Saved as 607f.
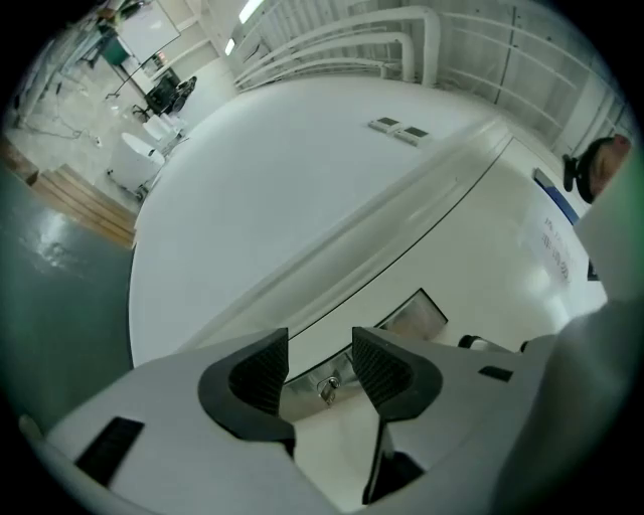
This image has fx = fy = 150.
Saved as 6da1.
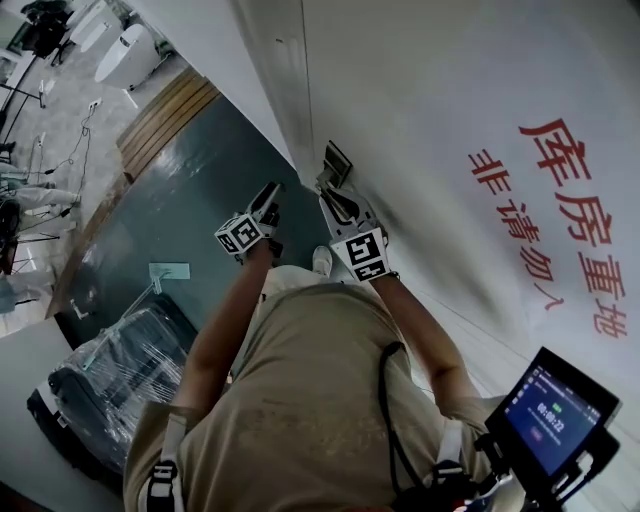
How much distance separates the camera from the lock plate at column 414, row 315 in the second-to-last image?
roughly 19.8 cm
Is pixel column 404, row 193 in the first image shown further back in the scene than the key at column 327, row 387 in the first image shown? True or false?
true
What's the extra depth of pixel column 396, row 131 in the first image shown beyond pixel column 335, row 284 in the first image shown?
roughly 11.2 cm
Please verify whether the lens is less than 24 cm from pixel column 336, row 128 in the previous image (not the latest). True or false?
false
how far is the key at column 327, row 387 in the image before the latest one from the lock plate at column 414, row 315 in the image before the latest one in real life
roughly 17.4 cm
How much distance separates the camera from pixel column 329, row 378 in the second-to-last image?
roughly 19.4 cm
